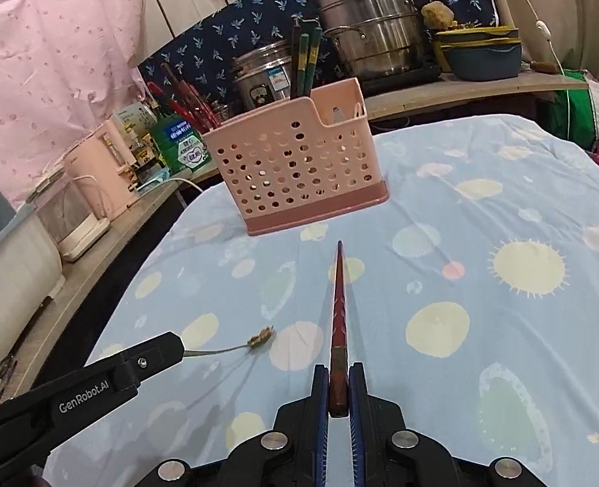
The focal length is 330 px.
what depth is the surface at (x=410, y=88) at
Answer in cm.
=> About 82.1 centimetres.
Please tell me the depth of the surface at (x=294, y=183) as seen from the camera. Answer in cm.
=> Estimated at 38.2 centimetres.
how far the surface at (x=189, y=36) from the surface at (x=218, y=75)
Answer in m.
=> About 0.231 metres apart.
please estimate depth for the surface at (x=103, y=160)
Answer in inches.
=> The depth is 30.2 inches.
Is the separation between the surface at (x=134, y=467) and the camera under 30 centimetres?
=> yes
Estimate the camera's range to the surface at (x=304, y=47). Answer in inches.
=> That's 11.2 inches.
